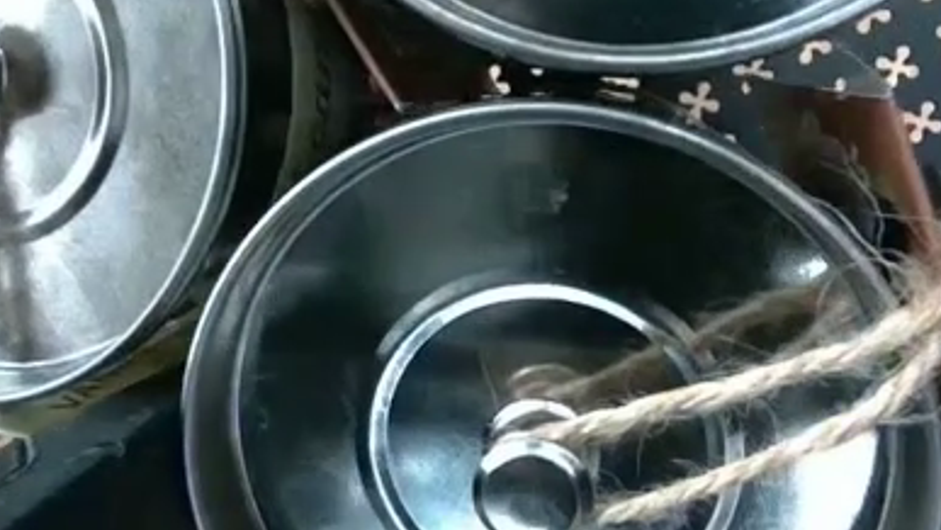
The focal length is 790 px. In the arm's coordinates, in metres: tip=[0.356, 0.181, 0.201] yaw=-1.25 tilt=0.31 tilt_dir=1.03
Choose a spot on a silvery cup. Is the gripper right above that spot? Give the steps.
Silvery cup: pixel (531, 499)
Spot straight below the gripper: (549, 400)
Error right in the image ≈ 0.002 m
Error up in the image ≈ -0.002 m
Image right, in the arm's axes = (cos(yaw), sin(yaw)) = (cos(-1.25), sin(-1.25)) = (0.315, -0.949)
Image up, in the arm's axes = (-sin(yaw), cos(yaw)) = (0.949, 0.315)
Move = error right × image right + error up × image up = 0.002 × (0.315, -0.949) + (-0.002) × (0.949, 0.315) = (-0.001, -0.003) m
Goal = tip + move = (0.356, 0.181) + (-0.001, -0.003) = (0.355, 0.178) m
Distance to move = √((-0.001)² + (-0.003)²) = 0.003 m
Lined up (within 0.02 m)? 0.003 < 0.02, so yes
